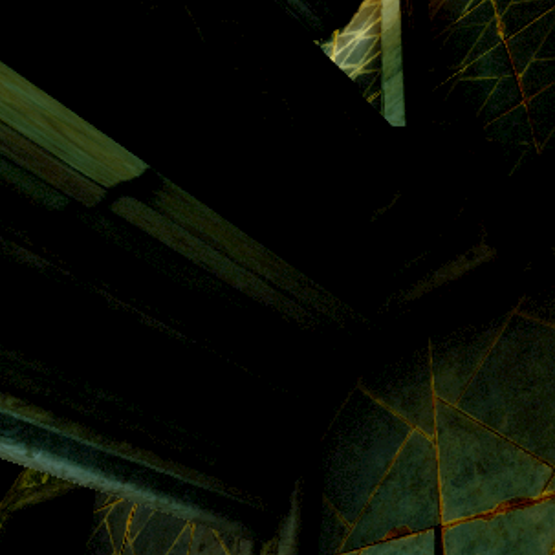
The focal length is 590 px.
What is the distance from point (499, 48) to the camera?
5.52m

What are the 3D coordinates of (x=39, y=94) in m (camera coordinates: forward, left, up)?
(2.31, 0.84, 0.68)

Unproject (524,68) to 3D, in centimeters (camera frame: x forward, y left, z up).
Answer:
(507, -233, 196)

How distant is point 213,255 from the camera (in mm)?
2869

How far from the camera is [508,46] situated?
215 inches

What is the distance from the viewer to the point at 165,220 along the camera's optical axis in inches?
107

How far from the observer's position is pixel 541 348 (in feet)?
8.54

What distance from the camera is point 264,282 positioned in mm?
2979

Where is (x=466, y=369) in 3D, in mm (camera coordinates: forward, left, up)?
(2901, -976, -465)

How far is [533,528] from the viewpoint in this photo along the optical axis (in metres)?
2.24

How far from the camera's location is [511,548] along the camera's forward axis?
2.27 meters

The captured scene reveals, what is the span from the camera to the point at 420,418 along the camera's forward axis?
3.02 m

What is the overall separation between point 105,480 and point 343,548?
3.86 ft
